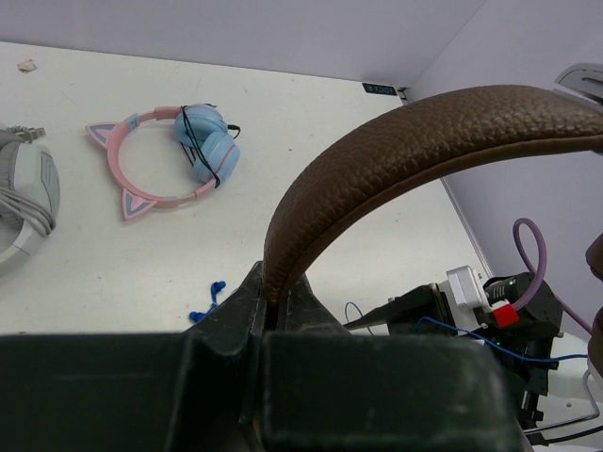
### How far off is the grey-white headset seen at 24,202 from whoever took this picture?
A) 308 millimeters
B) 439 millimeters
B

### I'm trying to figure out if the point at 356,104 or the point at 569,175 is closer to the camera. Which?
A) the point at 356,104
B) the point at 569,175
B

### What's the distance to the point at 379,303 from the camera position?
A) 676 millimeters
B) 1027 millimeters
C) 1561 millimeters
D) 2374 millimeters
A

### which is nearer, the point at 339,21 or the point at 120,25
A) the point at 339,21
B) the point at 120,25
B

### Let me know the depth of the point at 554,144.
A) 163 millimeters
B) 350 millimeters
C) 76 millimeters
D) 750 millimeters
C

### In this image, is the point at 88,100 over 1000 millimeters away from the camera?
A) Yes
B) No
B

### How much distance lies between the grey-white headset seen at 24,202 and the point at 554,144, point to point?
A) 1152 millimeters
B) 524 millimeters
B

